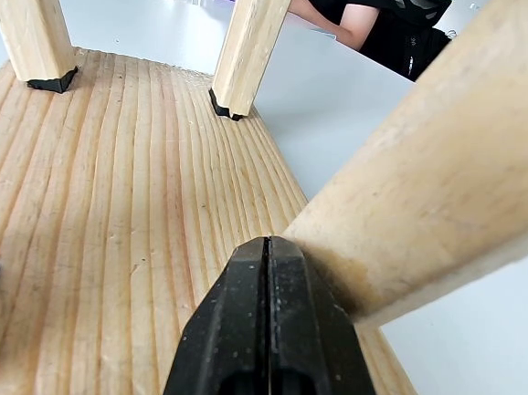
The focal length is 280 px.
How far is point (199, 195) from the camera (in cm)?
12.7
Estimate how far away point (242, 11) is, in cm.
16.4
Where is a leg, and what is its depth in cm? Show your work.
Location: (28, 15)
Edge pixels: (6, 46), (66, 30)
Size in pixels = √((66 − 6)² + (46 − 30)²) = 62 px
Physical size ≈ 3.0 cm
Distance = focal length × physical size ÷ size in pixels = 280 × 3.0 ÷ 62 = 13.5 cm
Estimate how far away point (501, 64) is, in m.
0.048
